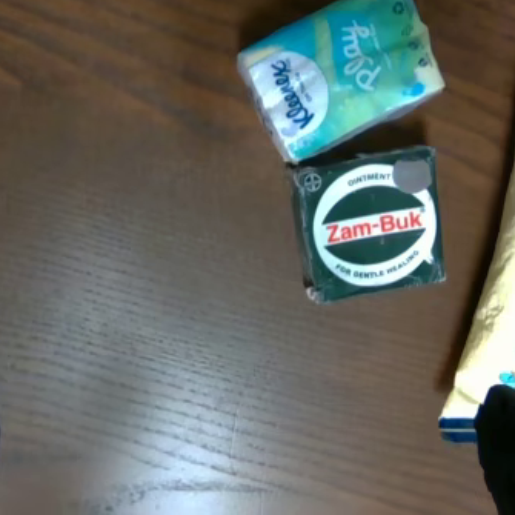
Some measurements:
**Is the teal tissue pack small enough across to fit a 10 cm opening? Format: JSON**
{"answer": true}

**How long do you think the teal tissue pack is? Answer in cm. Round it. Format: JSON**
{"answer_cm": 8}

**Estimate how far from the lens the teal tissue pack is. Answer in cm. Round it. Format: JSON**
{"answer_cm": 20}

